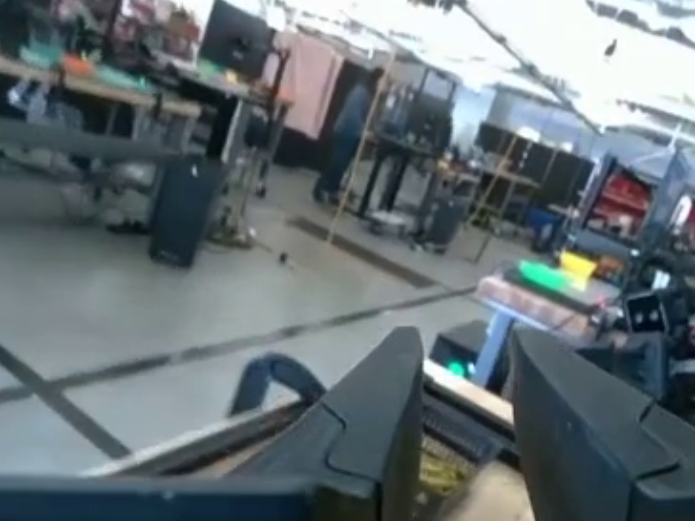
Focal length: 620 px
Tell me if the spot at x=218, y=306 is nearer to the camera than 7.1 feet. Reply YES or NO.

NO

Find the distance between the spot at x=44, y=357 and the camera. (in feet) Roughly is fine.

8

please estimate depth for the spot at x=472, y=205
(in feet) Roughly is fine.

19

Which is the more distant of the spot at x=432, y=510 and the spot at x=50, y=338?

spot at x=50, y=338

